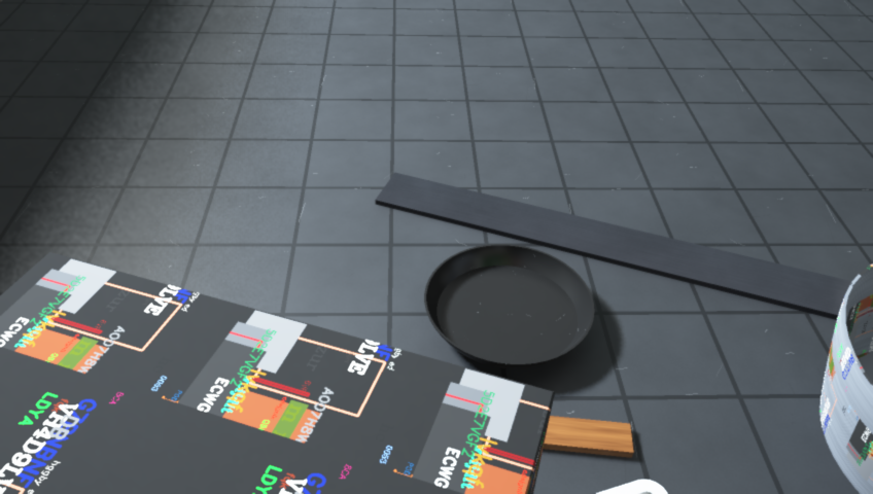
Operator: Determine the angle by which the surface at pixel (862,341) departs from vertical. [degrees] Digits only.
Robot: 13
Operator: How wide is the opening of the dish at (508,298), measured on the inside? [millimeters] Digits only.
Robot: 91
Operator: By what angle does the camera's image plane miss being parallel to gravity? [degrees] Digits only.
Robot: 41
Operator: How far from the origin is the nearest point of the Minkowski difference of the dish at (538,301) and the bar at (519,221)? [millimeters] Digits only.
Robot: 23
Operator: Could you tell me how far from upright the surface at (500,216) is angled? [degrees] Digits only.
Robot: 90
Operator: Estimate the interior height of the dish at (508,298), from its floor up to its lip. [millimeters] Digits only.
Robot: 11
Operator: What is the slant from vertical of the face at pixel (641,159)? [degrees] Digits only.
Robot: 90
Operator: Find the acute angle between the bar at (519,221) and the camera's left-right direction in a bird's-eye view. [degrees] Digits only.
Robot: 20
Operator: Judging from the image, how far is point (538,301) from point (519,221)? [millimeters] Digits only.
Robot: 72
